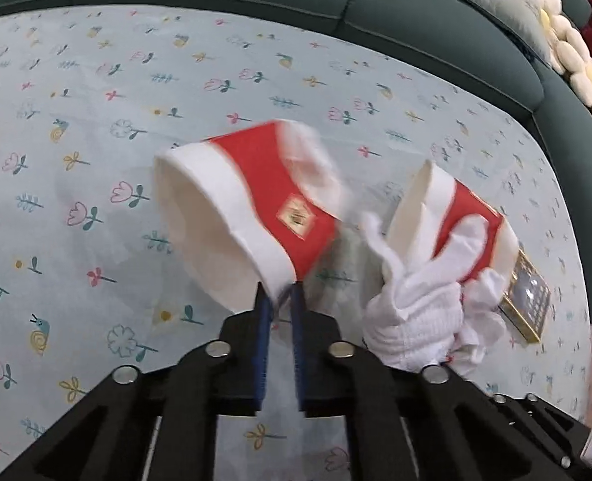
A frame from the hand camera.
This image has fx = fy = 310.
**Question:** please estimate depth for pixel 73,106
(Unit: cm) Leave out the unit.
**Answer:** 16.0

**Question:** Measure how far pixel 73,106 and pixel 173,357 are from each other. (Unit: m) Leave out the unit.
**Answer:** 0.183

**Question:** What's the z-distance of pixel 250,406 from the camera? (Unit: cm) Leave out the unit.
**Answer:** 7.0

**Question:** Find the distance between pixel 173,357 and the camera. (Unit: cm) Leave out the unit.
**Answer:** 13.1

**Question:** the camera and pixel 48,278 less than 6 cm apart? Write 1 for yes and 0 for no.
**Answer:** 0

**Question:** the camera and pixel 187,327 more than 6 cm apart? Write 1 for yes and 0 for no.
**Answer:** 1

